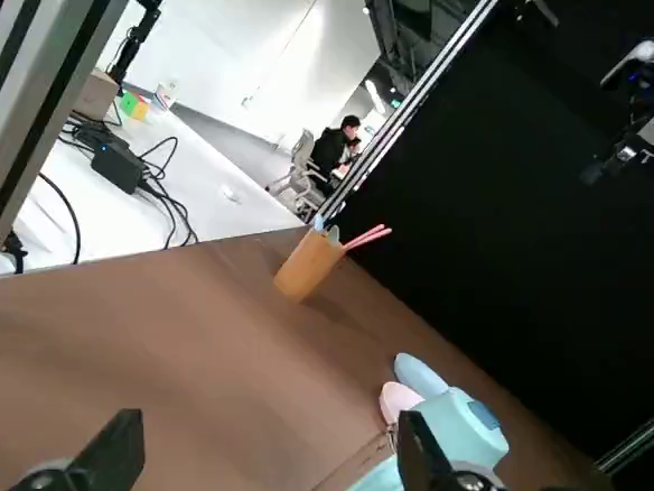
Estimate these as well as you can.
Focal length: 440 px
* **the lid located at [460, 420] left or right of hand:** right
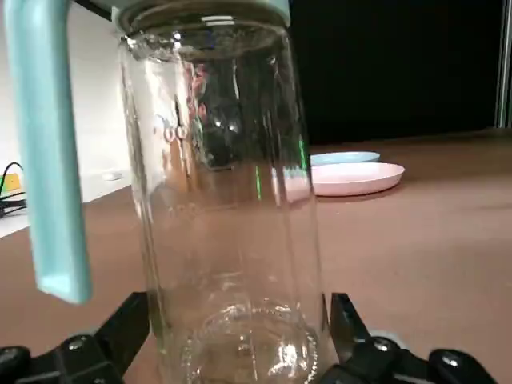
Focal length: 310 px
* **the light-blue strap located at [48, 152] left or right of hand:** left
